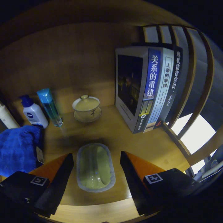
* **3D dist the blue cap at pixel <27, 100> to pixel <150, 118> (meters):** 0.343
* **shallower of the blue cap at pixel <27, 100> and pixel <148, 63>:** pixel <148, 63>
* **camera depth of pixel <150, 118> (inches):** 10.0
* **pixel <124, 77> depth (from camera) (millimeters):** 273
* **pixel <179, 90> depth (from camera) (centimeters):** 21.0
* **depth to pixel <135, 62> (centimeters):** 19.8
